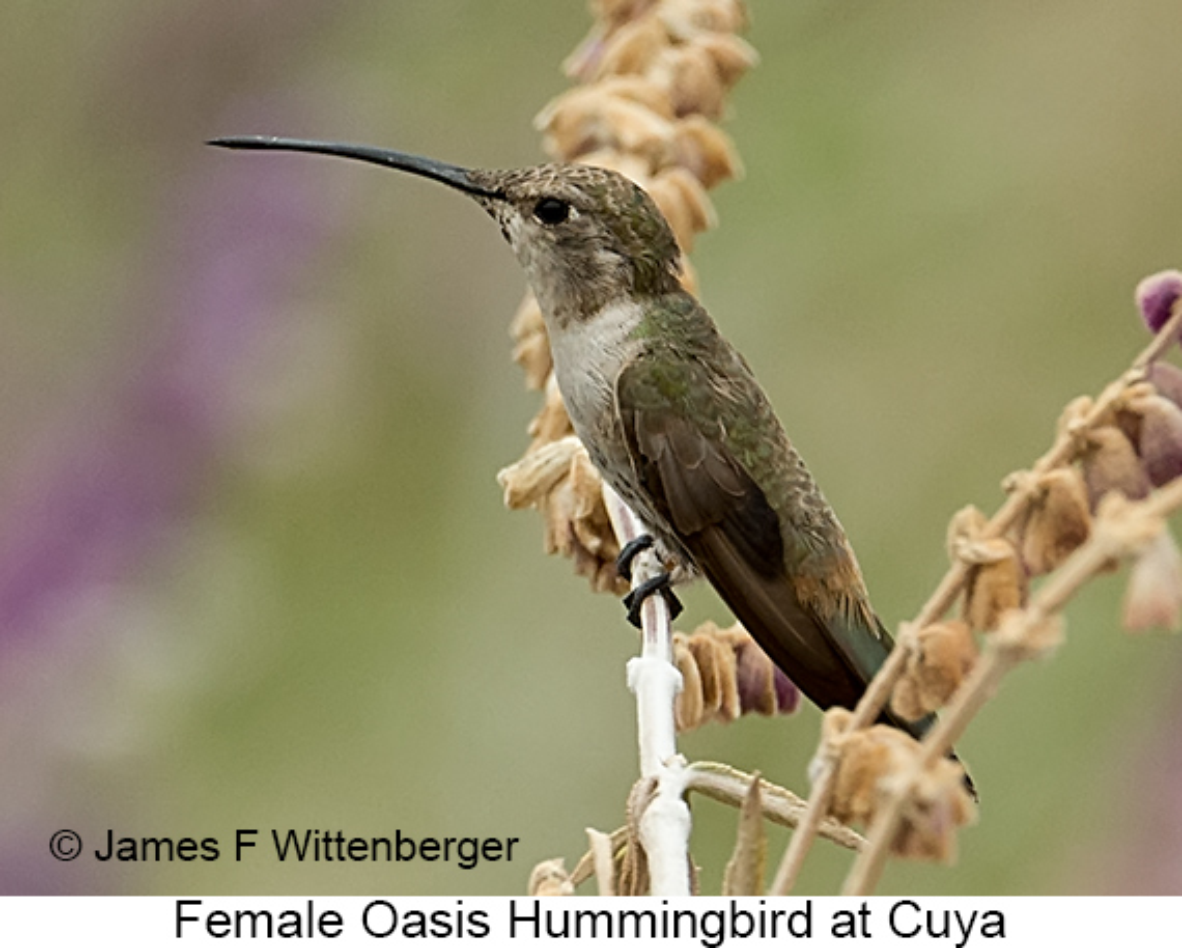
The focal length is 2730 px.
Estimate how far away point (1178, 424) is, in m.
0.214
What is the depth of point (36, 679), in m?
0.348
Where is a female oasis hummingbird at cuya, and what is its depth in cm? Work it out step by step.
Pixel: (672, 411)
Edges: (386, 150), (915, 735)
Span in pixels = √((915 - 386)² + (735 - 150)²) = 789 px
Physical span ≈ 8.2 cm
Distance = focal length · physical span / span in pixels = 2730 · 8.2 / 789 = 28.4 cm
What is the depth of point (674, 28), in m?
0.274
